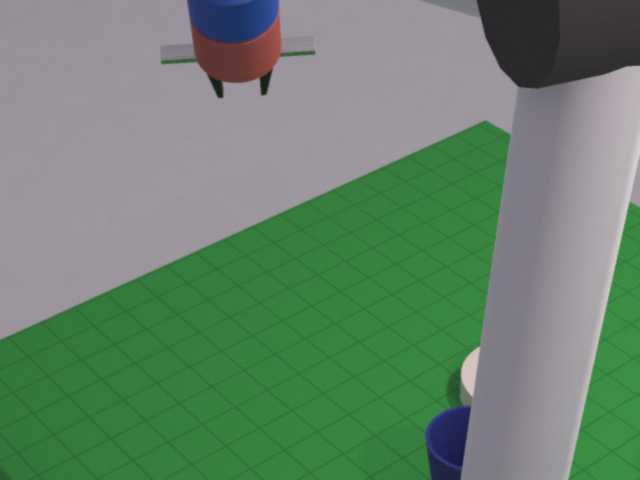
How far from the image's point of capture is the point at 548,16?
1.925 ft

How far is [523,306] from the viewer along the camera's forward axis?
0.713 meters

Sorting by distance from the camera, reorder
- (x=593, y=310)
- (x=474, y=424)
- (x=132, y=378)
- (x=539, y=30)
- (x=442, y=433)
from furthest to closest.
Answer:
1. (x=132, y=378)
2. (x=442, y=433)
3. (x=474, y=424)
4. (x=593, y=310)
5. (x=539, y=30)

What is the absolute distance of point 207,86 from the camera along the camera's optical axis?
3621 millimetres

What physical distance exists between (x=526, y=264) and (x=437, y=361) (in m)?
0.716

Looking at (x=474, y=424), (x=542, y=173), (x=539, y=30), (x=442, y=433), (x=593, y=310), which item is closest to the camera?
(x=539, y=30)

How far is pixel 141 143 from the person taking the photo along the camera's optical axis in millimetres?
3411

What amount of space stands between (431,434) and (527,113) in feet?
1.934

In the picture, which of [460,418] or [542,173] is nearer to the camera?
[542,173]

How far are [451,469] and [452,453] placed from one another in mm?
71

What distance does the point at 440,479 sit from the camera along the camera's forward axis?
3.886 feet

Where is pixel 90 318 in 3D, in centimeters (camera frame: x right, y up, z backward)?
(-22.4, -7.7, -146.6)

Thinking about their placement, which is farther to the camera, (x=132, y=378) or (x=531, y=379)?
(x=132, y=378)

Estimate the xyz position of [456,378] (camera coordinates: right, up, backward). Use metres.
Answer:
(0.126, -0.128, -1.386)

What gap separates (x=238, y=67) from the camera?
1.119 m

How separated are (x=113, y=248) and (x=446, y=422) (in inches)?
76.20

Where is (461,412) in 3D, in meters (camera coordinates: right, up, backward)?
(0.115, -0.140, -1.220)

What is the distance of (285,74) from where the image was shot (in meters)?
3.665

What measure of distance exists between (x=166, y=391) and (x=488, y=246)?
1.267 ft

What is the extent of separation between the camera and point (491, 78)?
3635 mm

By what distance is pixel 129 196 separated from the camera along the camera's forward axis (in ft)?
10.607

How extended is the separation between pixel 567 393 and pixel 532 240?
105 mm

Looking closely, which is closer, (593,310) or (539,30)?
(539,30)
